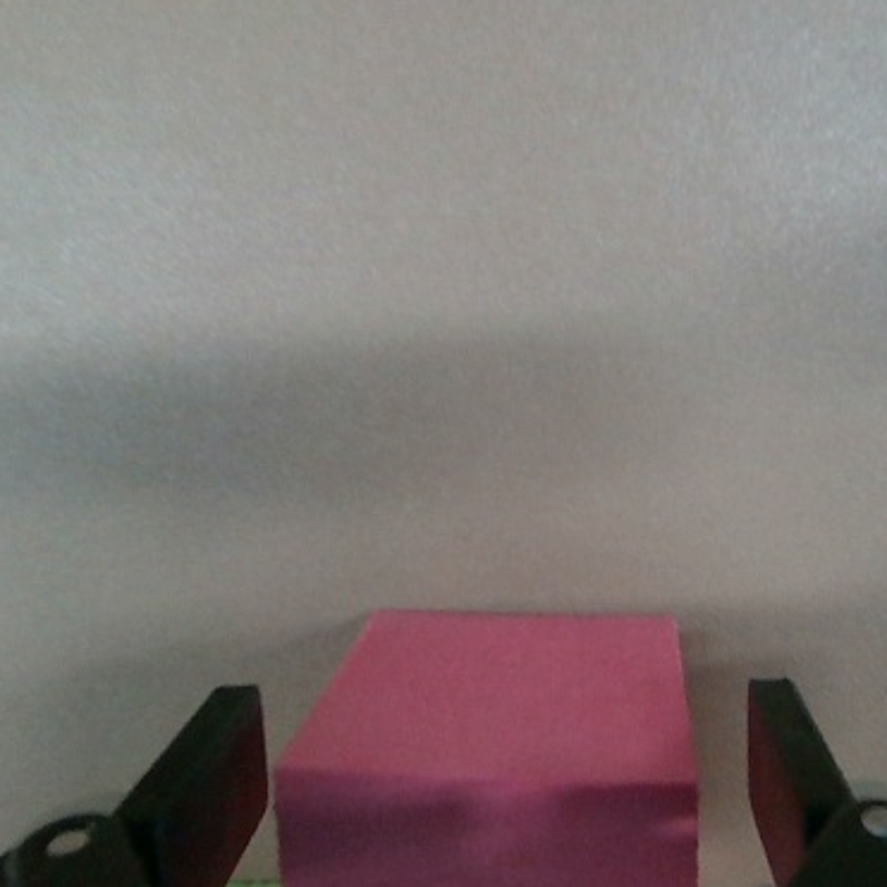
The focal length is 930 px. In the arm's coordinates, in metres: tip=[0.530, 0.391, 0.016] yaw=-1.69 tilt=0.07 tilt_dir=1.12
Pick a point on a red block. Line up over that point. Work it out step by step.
Red block: pixel (488, 773)
Going straight down, the gripper lands at: (508, 701)
Error right in the picture ~ 0.001 m
Error up in the picture ~ 0.006 m (measured in the arm's xy plane; from this camera angle, the point appears below the landing spot)
Picture right, in the arm's axes = (cos(yaw), sin(yaw)) = (cos(-1.69), sin(-1.69)) = (-0.119, -0.993)
Picture up, in the arm's axes = (-sin(yaw), cos(yaw)) = (0.993, -0.119)
Move = error right * picture right + error up * picture up = 0.001 * (-0.119, -0.993) + 0.006 * (0.993, -0.119) = (0.006, -0.002) m
New position = tip + move = (0.530, 0.391) + (0.006, -0.002) = (0.536, 0.389) m
Length of the move = sqrt(0.006**2 + (-0.002)**2) = 0.006 m
Lined up to begin with (within 0.02 m)? 0.006 < 0.02, so yes
